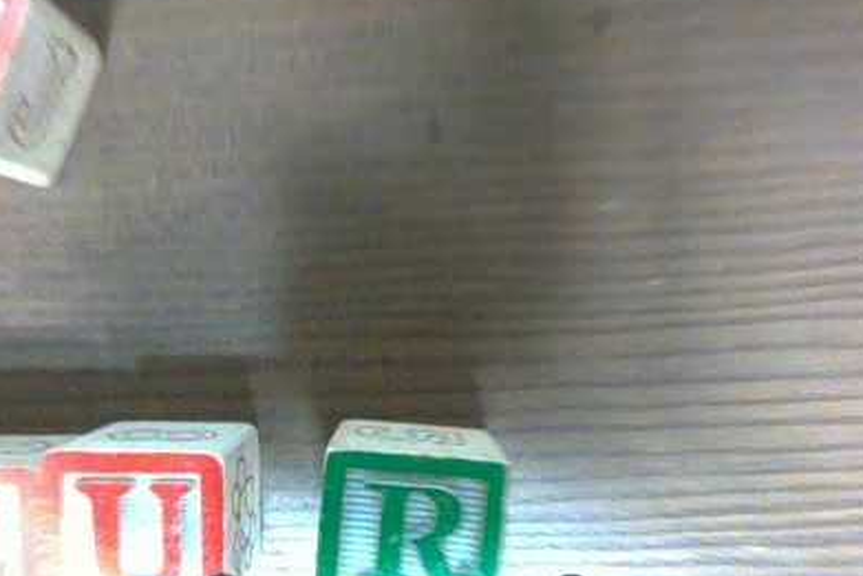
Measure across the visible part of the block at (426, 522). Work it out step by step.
Physical size ≈ 2.9 cm
Edges: (323, 514), (501, 528)
Size in the image = √((501 − 323)² + (528 − 514)²) = 179 px
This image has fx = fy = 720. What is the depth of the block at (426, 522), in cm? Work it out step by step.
Depth = focal length × physical size ÷ size in the image = 720 × 2.9 ÷ 179 = 11.7 cm
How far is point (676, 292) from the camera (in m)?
0.142
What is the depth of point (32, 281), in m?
0.144
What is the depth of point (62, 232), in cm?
14.3
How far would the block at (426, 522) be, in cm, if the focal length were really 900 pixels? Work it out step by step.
Depth = focal length × physical size ÷ size in the image = 900 × 2.9 ÷ 179 = 14.6 cm
